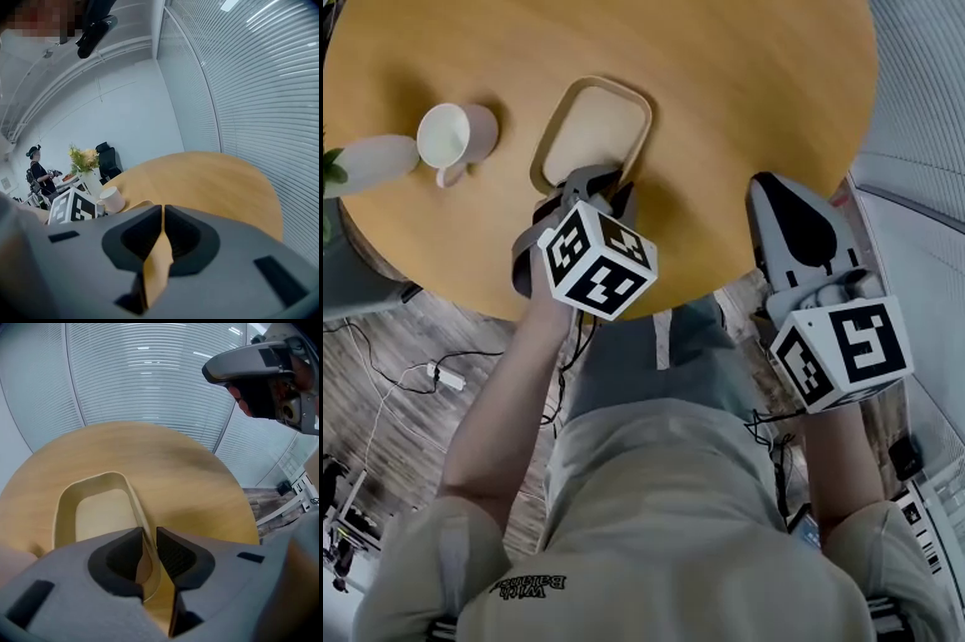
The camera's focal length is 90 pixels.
**Question:** is pixel (202, 402) closer than 400 mm to the camera
Return a boolean.
**Answer:** False

**Question:** Report the depth value at pixel (118, 401).
**Answer:** ~468 mm

**Question:** Ranking pixel (231, 455) and pixel (85, 472) by distance from the camera, which comes out farther?
**Answer:** Pixel (231, 455)

